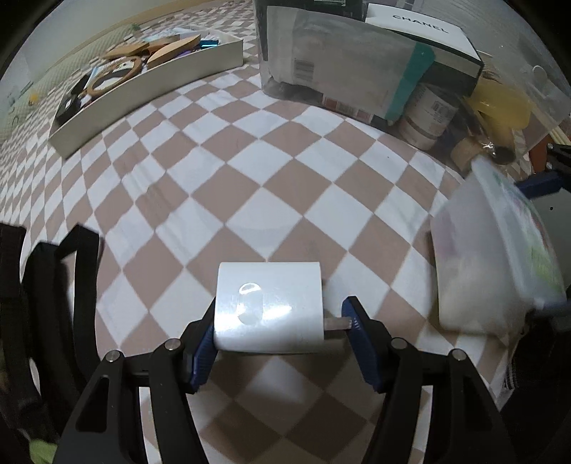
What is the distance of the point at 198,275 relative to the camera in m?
0.128

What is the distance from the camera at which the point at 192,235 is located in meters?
0.138

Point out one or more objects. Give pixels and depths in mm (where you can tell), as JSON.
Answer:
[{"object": "white charger block", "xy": [269, 307], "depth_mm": 90}, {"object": "large clear plastic container", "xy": [375, 68]}, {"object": "long white tray", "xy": [150, 79], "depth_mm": 181}]

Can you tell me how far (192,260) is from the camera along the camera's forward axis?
0.431 feet

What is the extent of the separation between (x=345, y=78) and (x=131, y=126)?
24.2 cm

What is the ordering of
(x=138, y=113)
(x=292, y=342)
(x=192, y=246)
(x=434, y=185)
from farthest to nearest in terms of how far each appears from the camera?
(x=138, y=113) > (x=434, y=185) > (x=192, y=246) > (x=292, y=342)

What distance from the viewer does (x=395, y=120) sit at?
6.96 inches

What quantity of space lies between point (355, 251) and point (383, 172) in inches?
3.22

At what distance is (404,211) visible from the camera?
0.505 ft

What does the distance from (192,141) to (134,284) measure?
13.2cm

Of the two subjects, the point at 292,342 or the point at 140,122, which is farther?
the point at 140,122

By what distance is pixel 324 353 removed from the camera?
0.115 meters

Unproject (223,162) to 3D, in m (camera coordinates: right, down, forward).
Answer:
(-0.048, -0.066, 0.162)

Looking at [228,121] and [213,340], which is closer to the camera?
[213,340]

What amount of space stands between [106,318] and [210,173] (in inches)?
5.34

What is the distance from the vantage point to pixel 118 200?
0.478ft

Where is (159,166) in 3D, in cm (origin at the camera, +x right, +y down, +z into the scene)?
(-10.8, -6.8, 15.9)

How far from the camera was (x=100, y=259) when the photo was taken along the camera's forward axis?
126 millimetres
